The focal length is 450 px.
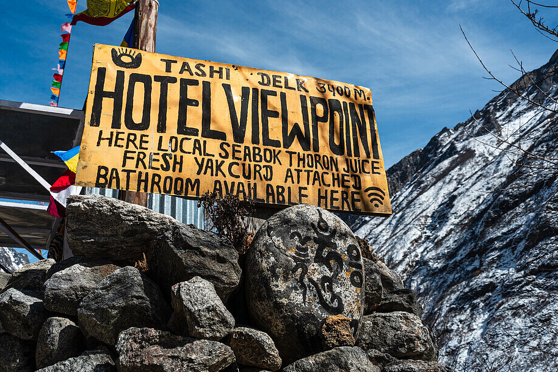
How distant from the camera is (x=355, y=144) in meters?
5.17

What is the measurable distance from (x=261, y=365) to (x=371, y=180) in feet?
8.28

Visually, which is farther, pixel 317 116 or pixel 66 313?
pixel 317 116

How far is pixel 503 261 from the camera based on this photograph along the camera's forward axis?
76.0 feet

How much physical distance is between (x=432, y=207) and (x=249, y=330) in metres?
35.0

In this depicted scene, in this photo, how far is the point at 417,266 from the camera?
93.2 feet

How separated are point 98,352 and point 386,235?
107 feet

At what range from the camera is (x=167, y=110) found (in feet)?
14.8

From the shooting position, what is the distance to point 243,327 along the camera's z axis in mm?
3361

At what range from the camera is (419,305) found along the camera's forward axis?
4.59 meters

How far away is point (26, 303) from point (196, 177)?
5.86 ft

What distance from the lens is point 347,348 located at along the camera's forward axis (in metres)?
3.29

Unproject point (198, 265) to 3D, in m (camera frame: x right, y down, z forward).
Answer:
(-0.62, 0.61, 3.40)

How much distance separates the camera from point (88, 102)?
4.32 meters

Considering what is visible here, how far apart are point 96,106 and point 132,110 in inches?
13.5

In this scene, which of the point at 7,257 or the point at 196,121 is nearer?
the point at 196,121

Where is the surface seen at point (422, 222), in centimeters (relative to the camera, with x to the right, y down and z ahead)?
(1066, 274, 3375)

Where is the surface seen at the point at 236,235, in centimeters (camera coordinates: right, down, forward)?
(-39, 45, 408)

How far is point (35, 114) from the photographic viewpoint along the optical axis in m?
7.14

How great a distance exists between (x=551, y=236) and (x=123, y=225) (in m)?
22.5

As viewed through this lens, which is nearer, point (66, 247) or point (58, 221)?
point (66, 247)

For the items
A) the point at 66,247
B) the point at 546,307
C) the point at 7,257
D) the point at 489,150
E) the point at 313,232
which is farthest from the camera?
the point at 7,257

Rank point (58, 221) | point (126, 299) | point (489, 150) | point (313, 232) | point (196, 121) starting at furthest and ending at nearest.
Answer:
1. point (489, 150)
2. point (58, 221)
3. point (196, 121)
4. point (313, 232)
5. point (126, 299)
